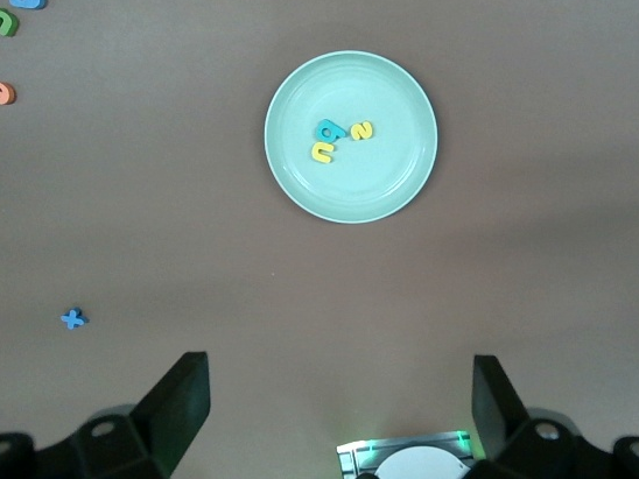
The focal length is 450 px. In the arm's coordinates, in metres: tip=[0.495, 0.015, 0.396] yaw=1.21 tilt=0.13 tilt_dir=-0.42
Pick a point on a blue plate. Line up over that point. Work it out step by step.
Blue plate: pixel (378, 173)
Spot straight below the gripper: (365, 171)
Error right in the image ≈ 0.016 m
Error up in the image ≈ -0.002 m
Image right, in the arm's axes = (cos(yaw), sin(yaw)) = (cos(1.21), sin(1.21)) = (0.353, 0.936)
Image up, in the arm's axes = (-sin(yaw), cos(yaw)) = (-0.936, 0.353)
Move = error right × image right + error up × image up = 0.016 × (0.353, 0.936) + (-0.002) × (-0.936, 0.353) = (0.008, 0.014) m
New position = tip + move = (0.495, 0.015) + (0.008, 0.014) = (0.503, 0.029) m
Distance to move = √(0.008² + 0.014²) = 0.016 m
Lined up already (within 0.02 m)? 0.016 < 0.02, so yes
